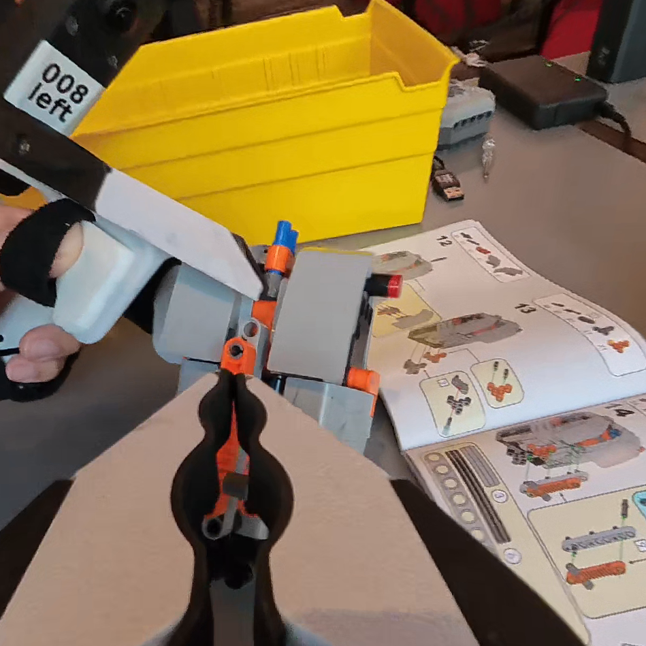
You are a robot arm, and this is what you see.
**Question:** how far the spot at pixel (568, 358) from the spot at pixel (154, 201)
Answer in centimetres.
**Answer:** 20 centimetres

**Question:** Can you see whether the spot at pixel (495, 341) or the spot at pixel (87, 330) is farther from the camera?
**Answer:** the spot at pixel (495, 341)

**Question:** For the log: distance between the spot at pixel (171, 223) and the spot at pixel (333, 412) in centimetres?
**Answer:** 8 centimetres

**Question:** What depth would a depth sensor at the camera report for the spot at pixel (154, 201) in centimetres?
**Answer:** 18 centimetres

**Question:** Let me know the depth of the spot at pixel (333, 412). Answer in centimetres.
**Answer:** 17 centimetres

